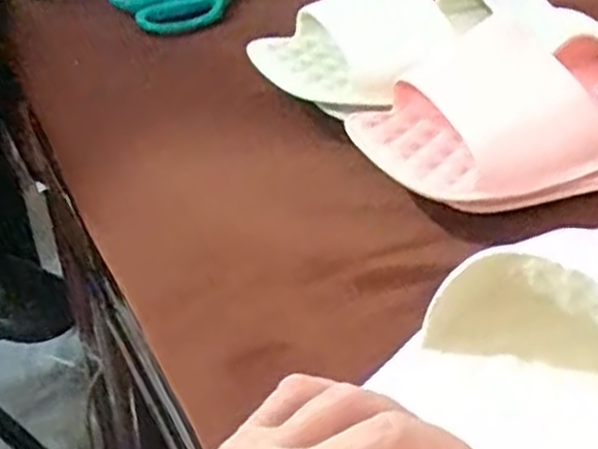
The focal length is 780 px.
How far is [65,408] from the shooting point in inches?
54.22

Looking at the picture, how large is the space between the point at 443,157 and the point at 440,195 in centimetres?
3.2

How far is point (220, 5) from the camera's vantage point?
0.607 m

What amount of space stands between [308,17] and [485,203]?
0.630 feet

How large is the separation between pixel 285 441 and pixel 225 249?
530 millimetres

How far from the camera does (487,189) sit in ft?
1.347

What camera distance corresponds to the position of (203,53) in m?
0.562

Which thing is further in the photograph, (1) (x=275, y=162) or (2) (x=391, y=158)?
(1) (x=275, y=162)

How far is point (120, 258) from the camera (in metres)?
0.792

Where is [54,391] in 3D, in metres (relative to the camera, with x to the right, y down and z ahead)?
(-0.439, 0.299, 1.385)

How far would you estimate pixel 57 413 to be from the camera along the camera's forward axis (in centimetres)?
138.1

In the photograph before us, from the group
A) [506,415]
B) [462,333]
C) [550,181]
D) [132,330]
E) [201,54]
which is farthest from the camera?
[132,330]

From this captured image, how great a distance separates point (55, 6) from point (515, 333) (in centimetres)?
47.2

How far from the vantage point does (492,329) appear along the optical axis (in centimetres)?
35.0

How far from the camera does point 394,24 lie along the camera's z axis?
50.1 centimetres

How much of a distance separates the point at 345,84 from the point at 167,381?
0.569 m

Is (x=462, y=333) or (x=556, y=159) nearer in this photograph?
(x=462, y=333)

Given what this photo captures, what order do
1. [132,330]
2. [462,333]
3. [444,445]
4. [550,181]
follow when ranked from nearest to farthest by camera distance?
[444,445] → [462,333] → [550,181] → [132,330]

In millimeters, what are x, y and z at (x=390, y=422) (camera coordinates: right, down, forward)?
(31, 67, 261)

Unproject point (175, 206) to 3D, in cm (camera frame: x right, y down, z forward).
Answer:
(-11.6, -1.6, 73.6)

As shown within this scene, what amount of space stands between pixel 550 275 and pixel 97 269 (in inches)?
21.91

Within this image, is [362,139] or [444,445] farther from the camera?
[362,139]

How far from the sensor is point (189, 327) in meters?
0.905
